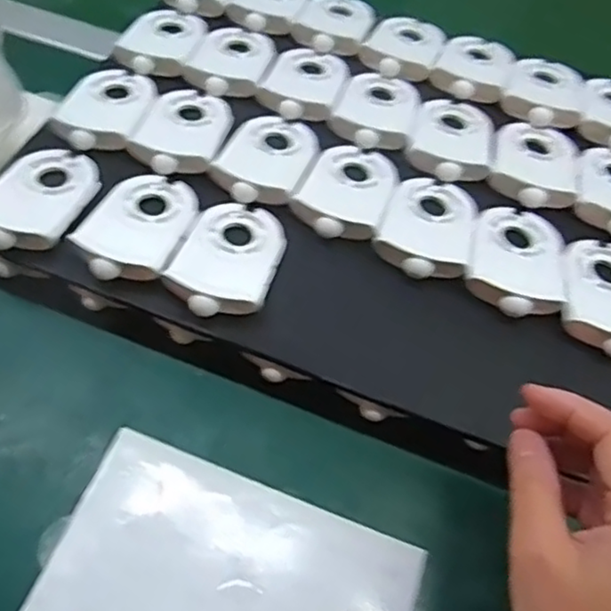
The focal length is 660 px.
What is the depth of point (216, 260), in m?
0.396
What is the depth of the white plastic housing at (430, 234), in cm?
43.1
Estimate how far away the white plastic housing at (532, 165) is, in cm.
47.8
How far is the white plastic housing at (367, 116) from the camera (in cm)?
49.9
